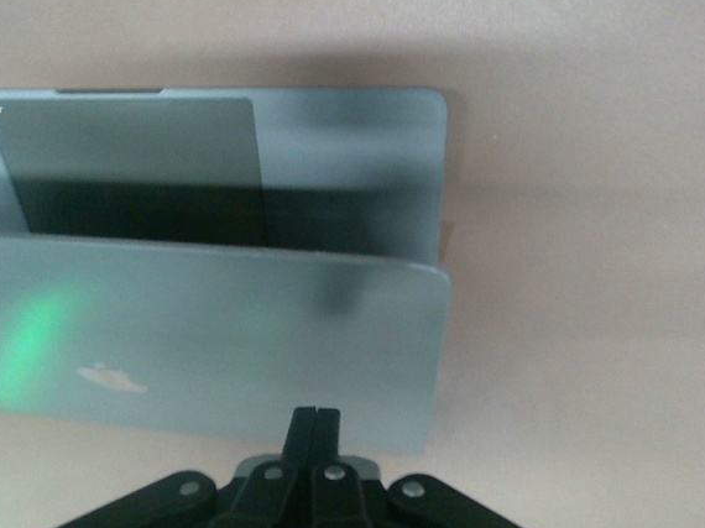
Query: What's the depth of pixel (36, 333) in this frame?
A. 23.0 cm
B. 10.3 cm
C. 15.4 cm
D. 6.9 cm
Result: A
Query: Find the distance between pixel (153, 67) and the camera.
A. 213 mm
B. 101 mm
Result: A
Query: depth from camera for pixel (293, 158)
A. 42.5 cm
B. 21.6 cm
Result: B
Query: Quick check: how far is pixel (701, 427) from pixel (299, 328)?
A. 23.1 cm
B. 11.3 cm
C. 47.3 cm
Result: A
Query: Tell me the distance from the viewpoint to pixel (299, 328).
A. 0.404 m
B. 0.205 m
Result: B
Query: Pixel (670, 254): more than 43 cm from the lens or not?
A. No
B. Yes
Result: A
